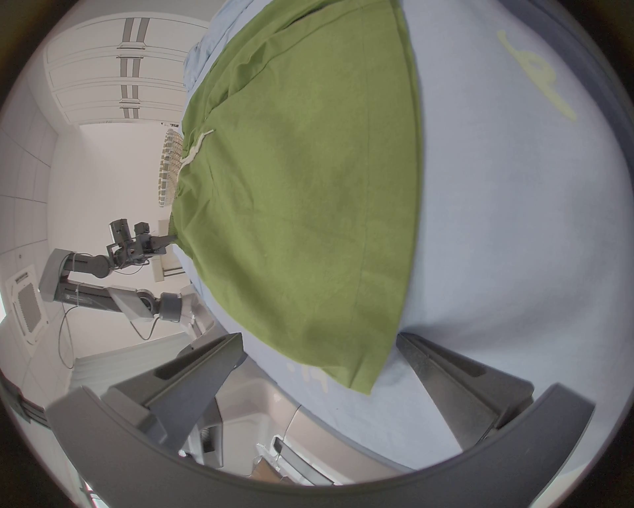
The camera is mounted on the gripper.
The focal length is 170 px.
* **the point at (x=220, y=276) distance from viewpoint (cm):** 15
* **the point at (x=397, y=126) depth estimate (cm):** 5
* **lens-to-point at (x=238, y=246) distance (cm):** 15
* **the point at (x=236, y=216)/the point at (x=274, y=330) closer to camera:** point at (x=274, y=330)
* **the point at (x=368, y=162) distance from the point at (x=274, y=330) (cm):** 12
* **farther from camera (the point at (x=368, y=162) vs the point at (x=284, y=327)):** point at (x=284, y=327)
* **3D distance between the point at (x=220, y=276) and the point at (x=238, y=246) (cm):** 4
